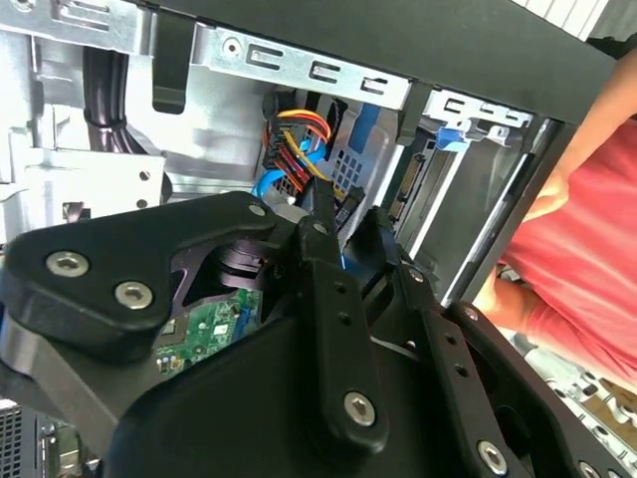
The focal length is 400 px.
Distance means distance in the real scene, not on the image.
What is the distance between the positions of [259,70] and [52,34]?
0.052 meters

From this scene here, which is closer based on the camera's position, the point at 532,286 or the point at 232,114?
the point at 232,114

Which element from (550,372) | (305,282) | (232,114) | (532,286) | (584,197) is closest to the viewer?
(305,282)

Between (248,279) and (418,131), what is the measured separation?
128mm

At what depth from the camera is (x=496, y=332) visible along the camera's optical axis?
4.48 inches

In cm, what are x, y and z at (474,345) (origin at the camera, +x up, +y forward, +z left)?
(-3.0, 10.8, -4.3)

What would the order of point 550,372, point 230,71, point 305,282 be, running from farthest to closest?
point 550,372 > point 230,71 > point 305,282

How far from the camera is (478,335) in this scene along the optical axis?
0.109m

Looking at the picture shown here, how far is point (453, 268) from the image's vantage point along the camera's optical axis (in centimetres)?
26.9

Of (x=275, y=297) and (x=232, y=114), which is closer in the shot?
(x=275, y=297)

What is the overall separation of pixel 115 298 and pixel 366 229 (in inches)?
3.81

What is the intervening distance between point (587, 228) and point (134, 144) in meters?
0.710

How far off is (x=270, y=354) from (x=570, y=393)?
2379 mm

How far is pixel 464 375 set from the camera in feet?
0.276

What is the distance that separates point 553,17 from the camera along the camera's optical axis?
421 mm

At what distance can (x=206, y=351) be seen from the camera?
0.407 metres

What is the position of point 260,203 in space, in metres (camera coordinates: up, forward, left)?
(0.010, 0.115, 0.016)

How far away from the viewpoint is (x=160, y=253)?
80 millimetres

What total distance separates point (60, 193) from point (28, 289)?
6.7cm

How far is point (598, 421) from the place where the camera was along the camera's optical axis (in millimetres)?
1837

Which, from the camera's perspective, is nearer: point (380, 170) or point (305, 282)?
point (305, 282)

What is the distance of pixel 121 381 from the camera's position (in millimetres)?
64

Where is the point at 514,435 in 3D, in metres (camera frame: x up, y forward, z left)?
(-0.046, 0.090, -0.045)
